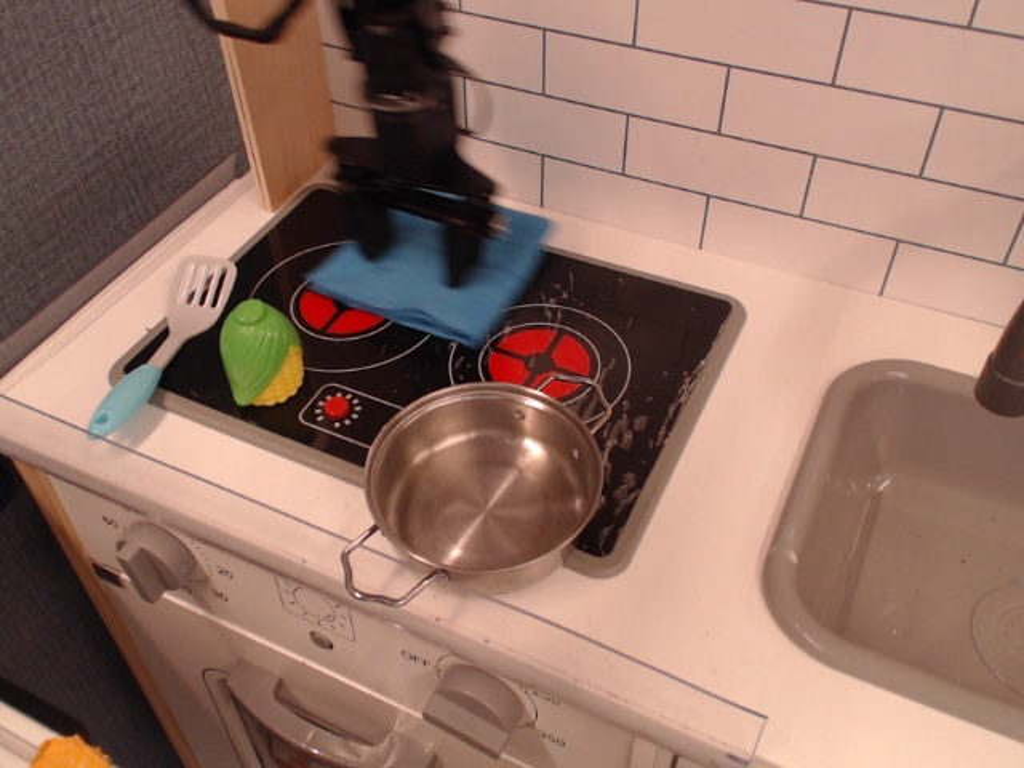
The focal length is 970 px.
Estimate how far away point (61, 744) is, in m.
0.256
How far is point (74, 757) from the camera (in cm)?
25.4
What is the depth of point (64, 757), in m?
0.253
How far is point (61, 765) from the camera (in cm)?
25.2
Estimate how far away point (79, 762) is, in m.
0.253
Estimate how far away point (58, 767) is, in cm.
25.1
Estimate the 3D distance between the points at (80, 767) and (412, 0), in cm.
32.5
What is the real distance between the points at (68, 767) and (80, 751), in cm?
0.5
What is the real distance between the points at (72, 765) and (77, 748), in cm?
0.5
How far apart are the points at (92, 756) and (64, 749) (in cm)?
0.8
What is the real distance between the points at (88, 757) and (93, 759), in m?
0.001
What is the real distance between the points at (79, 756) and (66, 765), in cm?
0.4
